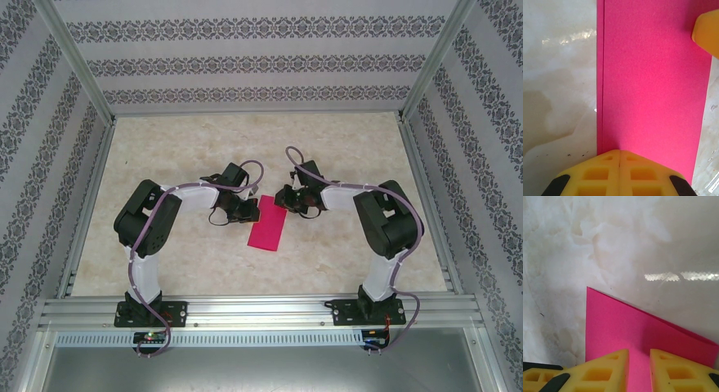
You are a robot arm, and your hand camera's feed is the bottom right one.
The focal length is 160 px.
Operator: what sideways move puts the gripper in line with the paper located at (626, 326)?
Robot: I'd say 0.8 cm left.
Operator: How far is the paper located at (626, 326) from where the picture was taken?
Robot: Approximately 10.3 cm.
